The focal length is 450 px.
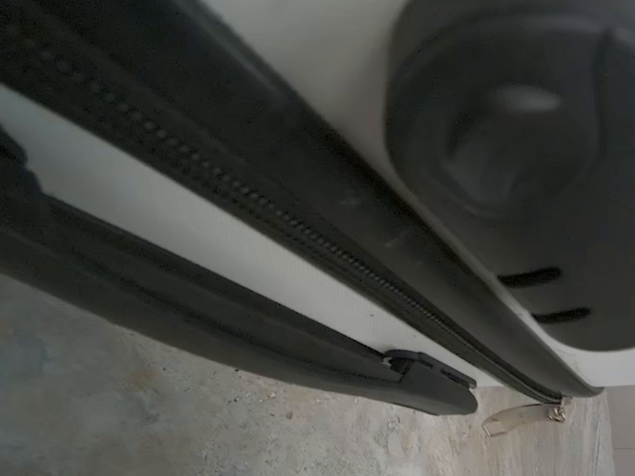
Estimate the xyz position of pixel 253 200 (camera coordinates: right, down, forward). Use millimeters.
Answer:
(-10, -5, 75)

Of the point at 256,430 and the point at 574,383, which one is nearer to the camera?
the point at 574,383

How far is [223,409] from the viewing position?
0.183 meters

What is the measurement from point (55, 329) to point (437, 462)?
219 millimetres

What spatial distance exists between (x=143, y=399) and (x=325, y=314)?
0.077 meters

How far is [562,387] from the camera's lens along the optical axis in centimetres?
15.0

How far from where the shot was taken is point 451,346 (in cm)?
12.8

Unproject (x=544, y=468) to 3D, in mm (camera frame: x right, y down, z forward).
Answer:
(209, 199, 378)

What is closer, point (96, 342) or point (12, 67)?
point (12, 67)

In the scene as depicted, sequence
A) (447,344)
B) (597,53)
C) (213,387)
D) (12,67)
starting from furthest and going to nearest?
1. (213,387)
2. (447,344)
3. (12,67)
4. (597,53)

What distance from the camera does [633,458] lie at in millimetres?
645

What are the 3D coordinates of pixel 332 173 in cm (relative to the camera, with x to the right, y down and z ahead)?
(0.3, -0.9, 6.9)

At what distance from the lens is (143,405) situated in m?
0.164

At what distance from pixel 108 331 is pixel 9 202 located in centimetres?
9.0

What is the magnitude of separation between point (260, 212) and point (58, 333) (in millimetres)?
106

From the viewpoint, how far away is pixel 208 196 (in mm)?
75

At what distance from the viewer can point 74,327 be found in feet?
0.514

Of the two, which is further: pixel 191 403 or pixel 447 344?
pixel 191 403

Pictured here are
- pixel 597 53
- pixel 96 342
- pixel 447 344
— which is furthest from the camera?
pixel 96 342

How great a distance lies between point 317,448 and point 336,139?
6.98 inches

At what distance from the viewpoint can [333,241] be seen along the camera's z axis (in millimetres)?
84

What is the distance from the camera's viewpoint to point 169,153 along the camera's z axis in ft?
0.225

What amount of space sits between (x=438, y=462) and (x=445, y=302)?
0.213m
